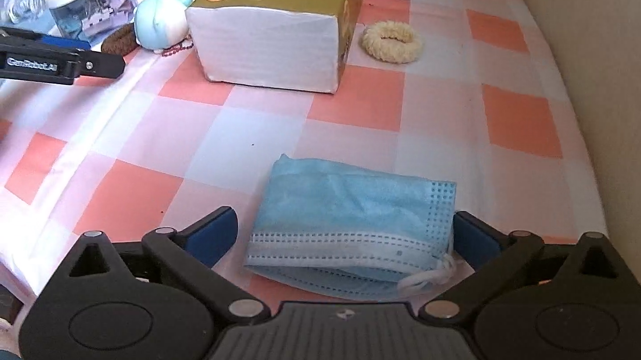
**Question:** If the gold tissue pack were pushed toward the left edge of the photo, would it get horizontally farther from the cream scrunchie?
Options: no | yes
**Answer:** yes

**Question:** To crop the folded blue face mask out of the photo while keeping the gold tissue pack, which edge should you trim from: top or bottom?
Options: top | bottom
**Answer:** bottom

**Question:** In this photo, which edge of the cream scrunchie faces toward the gold tissue pack: right or left?
Options: left | right
**Answer:** left

**Question:** A shout from the camera bounces off each object. Which of the gold tissue pack or the folded blue face mask sends its echo back slower?
Options: the folded blue face mask | the gold tissue pack
**Answer:** the gold tissue pack

**Question:** With pixel rows counted downward from the top edge, which has the smaller row number, the folded blue face mask or the gold tissue pack?
Options: the gold tissue pack | the folded blue face mask
**Answer:** the gold tissue pack

